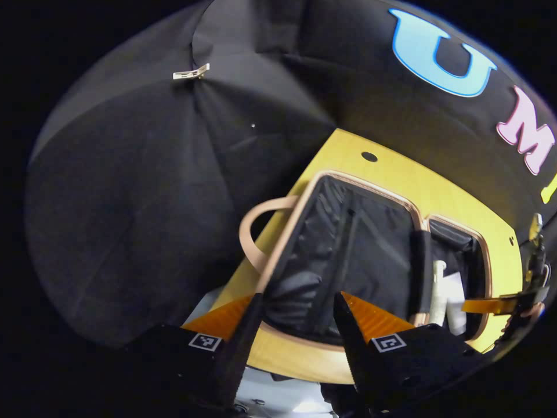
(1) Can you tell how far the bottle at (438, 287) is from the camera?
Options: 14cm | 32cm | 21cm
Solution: 21cm
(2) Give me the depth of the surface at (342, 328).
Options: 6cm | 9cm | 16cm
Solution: 9cm
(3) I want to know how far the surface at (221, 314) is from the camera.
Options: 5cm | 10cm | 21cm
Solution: 10cm
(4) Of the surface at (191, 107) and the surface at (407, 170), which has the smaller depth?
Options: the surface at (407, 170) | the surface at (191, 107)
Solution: the surface at (191, 107)
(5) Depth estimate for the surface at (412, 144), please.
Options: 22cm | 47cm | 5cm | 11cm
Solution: 47cm
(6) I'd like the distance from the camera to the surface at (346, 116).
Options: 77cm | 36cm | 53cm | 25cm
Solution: 53cm
